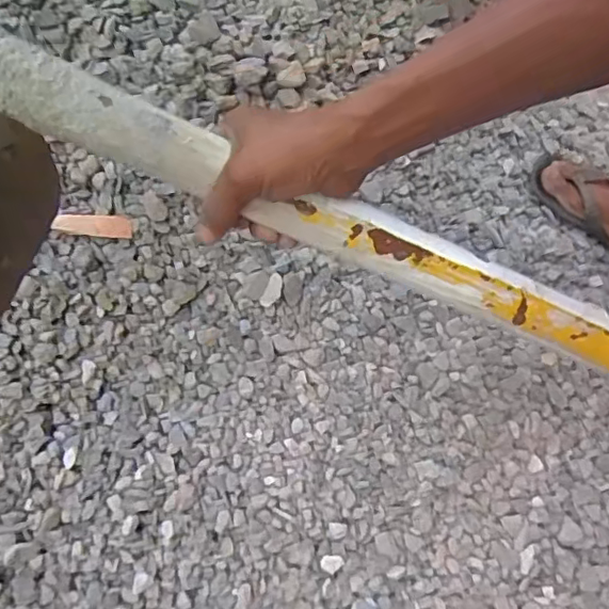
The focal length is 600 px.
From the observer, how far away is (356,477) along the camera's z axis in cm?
69.1

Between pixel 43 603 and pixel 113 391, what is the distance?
20.4 centimetres

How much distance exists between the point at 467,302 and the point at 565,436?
46.0cm

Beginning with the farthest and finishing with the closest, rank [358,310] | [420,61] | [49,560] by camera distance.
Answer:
[358,310] > [49,560] > [420,61]

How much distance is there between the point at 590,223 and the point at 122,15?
0.674 m

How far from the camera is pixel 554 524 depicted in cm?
74.0

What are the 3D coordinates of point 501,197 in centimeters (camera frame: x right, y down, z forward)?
(26.6, -14.5, 80.6)

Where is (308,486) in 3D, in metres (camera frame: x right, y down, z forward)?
(0.005, 0.199, 0.676)

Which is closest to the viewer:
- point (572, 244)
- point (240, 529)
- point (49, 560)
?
point (49, 560)

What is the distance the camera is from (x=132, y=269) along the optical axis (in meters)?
0.643

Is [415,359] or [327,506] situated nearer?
[327,506]

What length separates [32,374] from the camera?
600 millimetres

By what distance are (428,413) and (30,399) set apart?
1.461 ft

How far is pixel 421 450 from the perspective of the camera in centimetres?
72.6

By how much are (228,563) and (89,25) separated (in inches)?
22.91

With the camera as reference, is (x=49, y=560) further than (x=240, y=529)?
No

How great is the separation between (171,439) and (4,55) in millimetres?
429

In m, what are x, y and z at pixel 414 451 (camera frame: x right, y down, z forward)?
(0.129, 0.171, 0.721)

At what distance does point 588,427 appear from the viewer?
0.791 m

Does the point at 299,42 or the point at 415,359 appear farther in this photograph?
the point at 415,359

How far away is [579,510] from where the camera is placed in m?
0.752

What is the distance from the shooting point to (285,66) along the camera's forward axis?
25.70 inches

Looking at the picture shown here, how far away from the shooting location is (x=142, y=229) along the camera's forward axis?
646 mm
